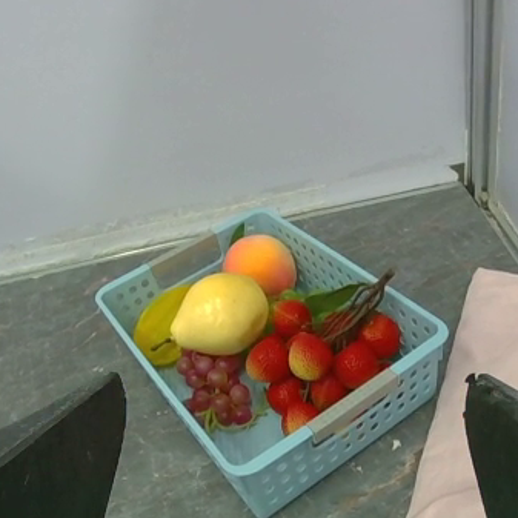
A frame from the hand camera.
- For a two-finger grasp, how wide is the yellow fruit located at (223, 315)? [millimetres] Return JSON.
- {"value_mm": 76}
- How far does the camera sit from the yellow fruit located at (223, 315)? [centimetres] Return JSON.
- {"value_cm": 52.7}
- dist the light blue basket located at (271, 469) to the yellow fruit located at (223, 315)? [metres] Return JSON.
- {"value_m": 0.154}
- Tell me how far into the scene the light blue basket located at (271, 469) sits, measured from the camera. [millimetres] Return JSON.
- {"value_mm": 429}
